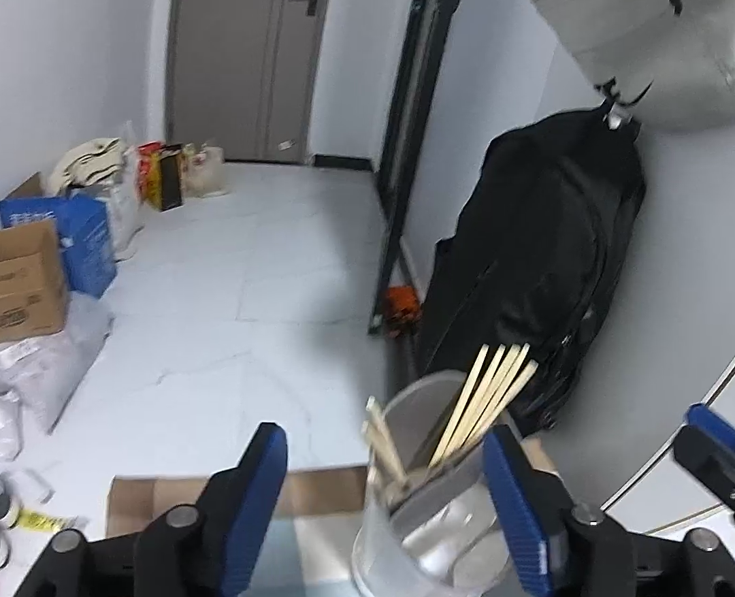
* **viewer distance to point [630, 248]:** 42.2 centimeters
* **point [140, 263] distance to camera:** 132.7 centimeters
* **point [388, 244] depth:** 107.1 centimeters
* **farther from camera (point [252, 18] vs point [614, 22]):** point [252, 18]
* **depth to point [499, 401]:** 25.1 centimeters
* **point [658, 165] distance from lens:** 36.9 centimeters
